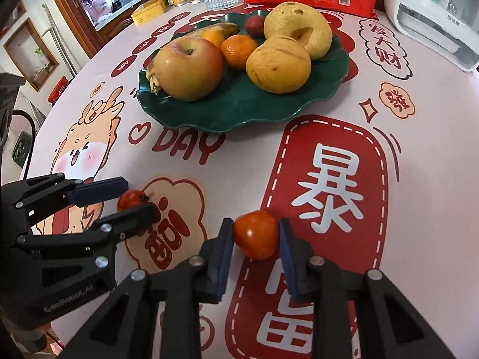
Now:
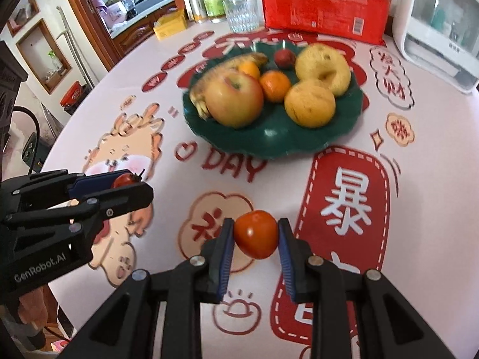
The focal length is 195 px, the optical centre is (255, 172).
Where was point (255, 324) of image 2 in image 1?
[209, 341]
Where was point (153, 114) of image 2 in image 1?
[116, 98]
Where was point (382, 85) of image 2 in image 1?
[374, 54]
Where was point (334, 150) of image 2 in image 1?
[312, 121]
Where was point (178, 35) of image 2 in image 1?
[155, 20]
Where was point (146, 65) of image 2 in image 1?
[119, 50]
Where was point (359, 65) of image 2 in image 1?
[346, 33]
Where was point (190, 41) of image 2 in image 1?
[165, 23]
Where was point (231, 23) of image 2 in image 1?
[208, 1]
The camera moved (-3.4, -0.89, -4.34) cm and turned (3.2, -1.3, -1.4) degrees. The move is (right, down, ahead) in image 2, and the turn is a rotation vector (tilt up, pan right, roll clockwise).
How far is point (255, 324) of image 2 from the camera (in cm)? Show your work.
Same point in image 1: (209, 341)
Lens distortion: too large to triangulate
Estimated depth ≈ 13.5 cm
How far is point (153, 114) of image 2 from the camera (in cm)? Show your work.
Same point in image 1: (116, 98)
Lens distortion: too large to triangulate
Estimated depth ≈ 27.1 cm
